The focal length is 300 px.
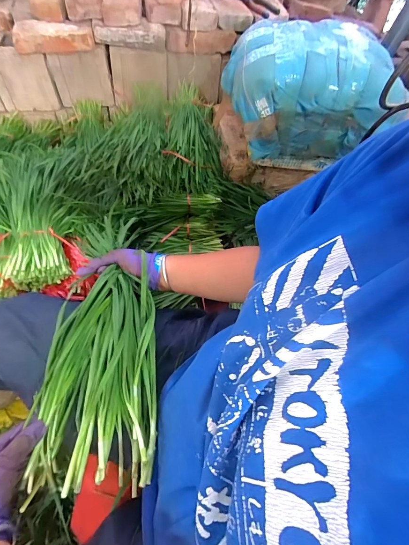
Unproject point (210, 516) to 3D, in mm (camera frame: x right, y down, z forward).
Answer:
(4, 194, 247)

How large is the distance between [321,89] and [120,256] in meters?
0.673

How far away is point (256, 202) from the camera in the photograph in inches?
39.58

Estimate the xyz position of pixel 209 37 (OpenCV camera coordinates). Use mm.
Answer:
(15, -795, 998)

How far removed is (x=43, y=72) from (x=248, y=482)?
1.334 m

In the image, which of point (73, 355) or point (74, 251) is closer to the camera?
point (73, 355)

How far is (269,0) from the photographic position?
1.054 meters

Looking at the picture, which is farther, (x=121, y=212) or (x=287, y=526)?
(x=121, y=212)

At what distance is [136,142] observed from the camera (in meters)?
0.930

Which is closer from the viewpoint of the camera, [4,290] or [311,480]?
[311,480]

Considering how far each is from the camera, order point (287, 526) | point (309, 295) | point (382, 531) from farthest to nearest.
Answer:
point (309, 295) → point (287, 526) → point (382, 531)

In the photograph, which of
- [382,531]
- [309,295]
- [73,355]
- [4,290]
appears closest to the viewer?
[382,531]

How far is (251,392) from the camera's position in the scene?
0.737ft

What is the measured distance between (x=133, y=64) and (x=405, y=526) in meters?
1.276

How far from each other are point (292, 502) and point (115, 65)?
49.84 inches

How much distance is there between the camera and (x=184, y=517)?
27.8cm

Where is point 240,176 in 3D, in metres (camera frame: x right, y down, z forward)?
(0.120, -0.329, 1.022)

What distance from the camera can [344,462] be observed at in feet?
0.549

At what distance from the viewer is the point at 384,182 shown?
0.710 feet

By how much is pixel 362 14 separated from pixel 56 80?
127.5 centimetres

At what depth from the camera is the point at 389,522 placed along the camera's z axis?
0.139 m

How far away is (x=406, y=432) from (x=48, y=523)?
30.30 inches

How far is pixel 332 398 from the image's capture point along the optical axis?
7.25 inches
